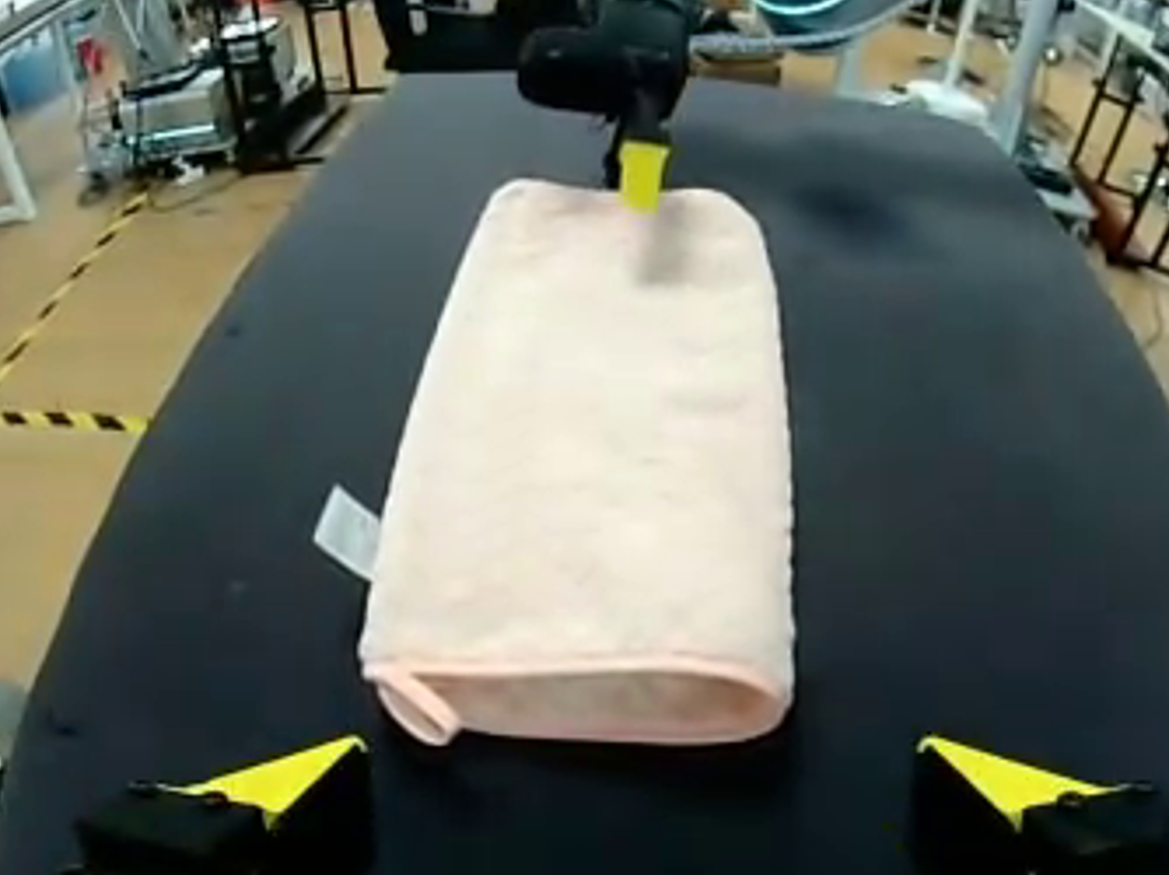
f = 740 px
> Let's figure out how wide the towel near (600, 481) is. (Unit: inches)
Around 6.9 inches
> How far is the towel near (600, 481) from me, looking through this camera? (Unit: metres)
Around 0.314 metres
